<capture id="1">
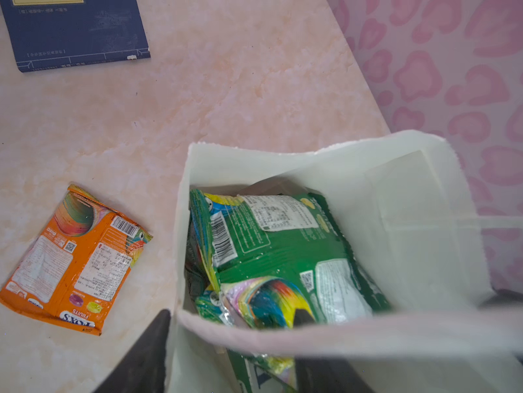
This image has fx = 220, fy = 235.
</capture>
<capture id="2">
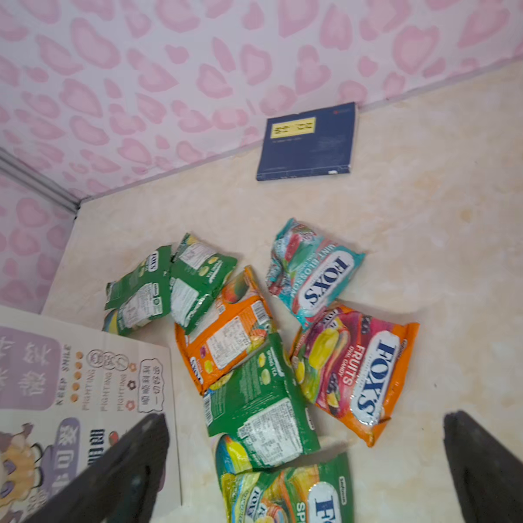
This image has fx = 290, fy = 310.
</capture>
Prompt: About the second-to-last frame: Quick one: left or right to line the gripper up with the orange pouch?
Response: left

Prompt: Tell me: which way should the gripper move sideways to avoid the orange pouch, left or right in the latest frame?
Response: left

